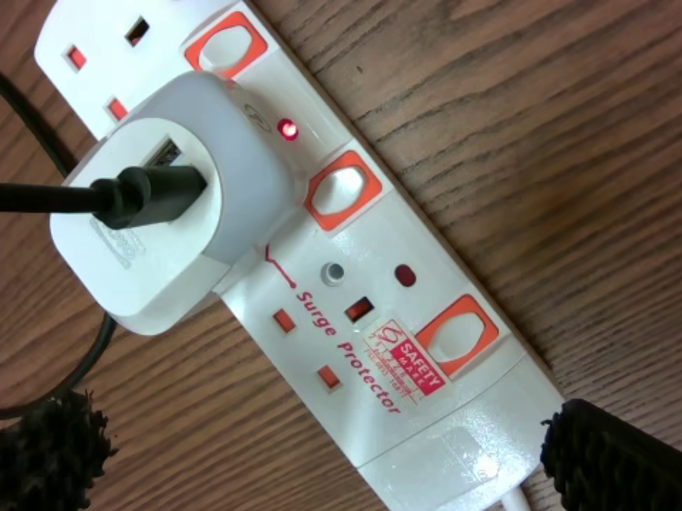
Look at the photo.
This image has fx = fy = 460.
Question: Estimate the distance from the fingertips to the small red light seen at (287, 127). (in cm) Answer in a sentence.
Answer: The straight-line distance between the gripper tips and the small red light seen at (287, 127) is 8.3 cm.

